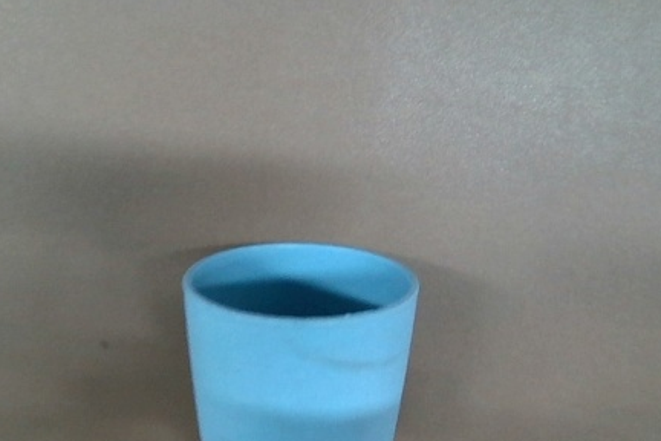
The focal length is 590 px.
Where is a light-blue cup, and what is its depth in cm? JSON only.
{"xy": [297, 326], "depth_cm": 17.4}
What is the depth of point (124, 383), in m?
0.245
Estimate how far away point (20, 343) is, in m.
0.242
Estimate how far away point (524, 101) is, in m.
0.211
